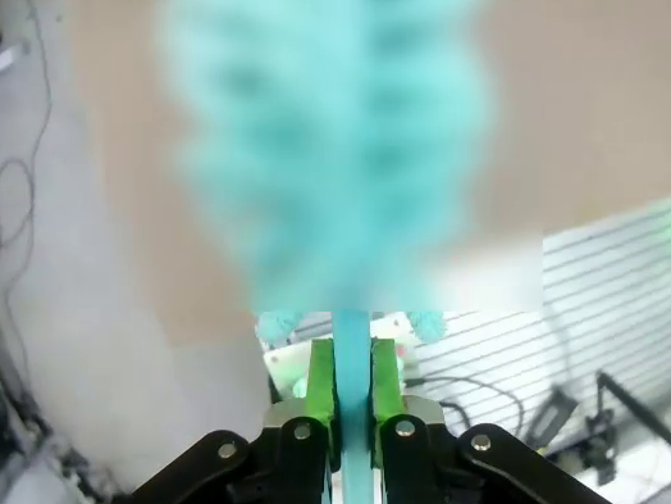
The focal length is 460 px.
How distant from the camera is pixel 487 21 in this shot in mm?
506

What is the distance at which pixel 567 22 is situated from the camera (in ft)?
1.654

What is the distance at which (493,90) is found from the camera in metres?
0.528

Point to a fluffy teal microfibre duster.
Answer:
(331,118)

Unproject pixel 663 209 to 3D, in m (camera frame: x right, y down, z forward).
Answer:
(0.611, -0.080, 0.715)

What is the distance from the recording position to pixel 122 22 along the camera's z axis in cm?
49.5

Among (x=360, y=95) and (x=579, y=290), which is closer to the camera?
(x=360, y=95)

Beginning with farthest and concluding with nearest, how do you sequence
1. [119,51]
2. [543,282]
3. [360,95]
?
[543,282]
[119,51]
[360,95]

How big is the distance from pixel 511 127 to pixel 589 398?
593mm

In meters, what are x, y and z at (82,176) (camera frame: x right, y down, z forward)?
(-0.881, -0.260, 1.440)

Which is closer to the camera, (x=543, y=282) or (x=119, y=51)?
(x=119, y=51)

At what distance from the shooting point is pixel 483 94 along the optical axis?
52.7cm

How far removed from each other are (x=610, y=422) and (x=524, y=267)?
0.347 meters

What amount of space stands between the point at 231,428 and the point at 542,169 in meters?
1.490

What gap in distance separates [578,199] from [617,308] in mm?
334

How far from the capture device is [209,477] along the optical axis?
0.088 meters

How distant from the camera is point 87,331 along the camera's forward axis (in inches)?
61.22

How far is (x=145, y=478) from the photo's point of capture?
67.23 inches
